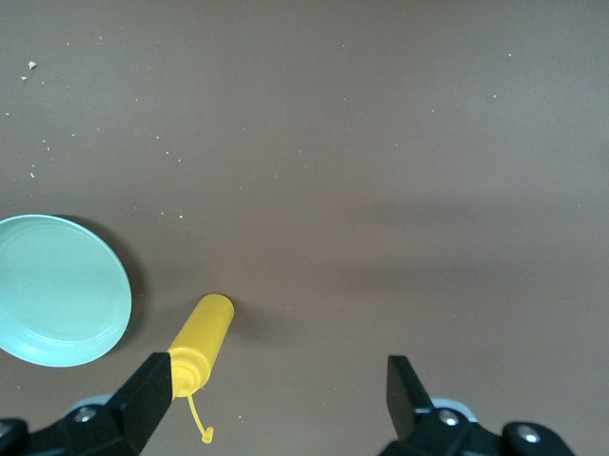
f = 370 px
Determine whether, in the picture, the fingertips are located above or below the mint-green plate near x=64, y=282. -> below
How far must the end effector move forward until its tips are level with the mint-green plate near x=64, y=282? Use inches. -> 12 inches
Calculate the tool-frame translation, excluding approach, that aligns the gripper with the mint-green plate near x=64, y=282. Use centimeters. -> 29 centimeters left, then 4 centimeters down
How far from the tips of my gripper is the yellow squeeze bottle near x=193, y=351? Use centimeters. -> 22 centimeters
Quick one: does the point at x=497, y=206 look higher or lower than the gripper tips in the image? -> higher
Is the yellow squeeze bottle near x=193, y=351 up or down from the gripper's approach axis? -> down
